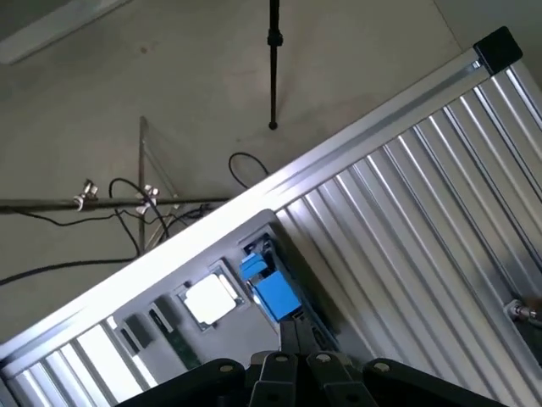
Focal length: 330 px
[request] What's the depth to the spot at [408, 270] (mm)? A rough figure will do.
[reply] 362 mm.
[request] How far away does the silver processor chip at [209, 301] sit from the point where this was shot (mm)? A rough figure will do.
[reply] 341 mm.
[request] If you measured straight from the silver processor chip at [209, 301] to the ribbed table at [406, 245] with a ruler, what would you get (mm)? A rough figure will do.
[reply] 218 mm.
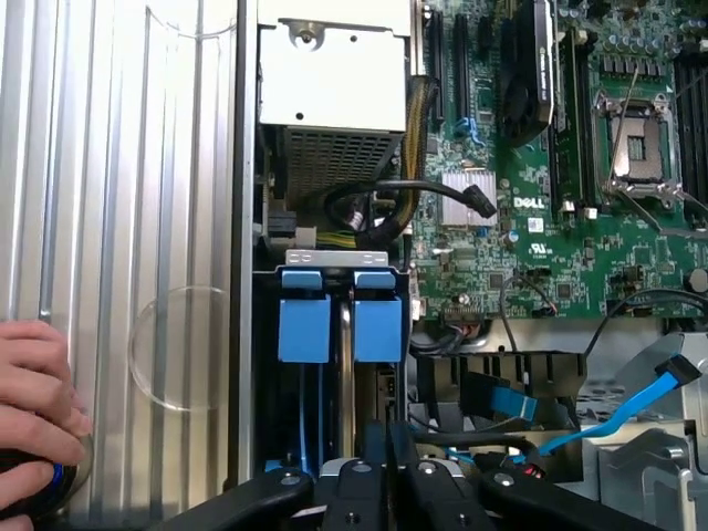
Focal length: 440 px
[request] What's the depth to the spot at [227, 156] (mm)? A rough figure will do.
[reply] 346 mm.
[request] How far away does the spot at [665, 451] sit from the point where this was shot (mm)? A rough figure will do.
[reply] 203 mm.
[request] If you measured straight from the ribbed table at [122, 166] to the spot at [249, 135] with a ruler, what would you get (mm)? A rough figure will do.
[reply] 214 mm.
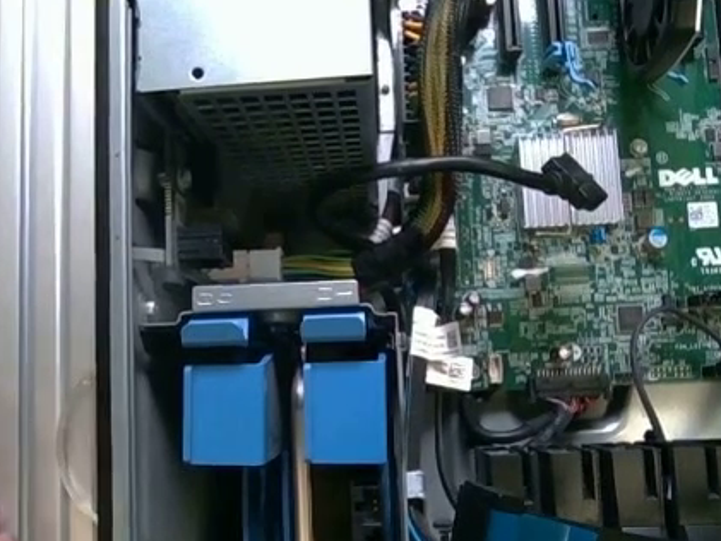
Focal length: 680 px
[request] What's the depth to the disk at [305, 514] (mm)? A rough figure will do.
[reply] 174 mm.
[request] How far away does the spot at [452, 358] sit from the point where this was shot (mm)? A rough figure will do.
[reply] 251 mm.
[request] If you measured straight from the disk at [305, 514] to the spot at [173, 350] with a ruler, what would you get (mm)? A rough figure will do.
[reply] 57 mm.
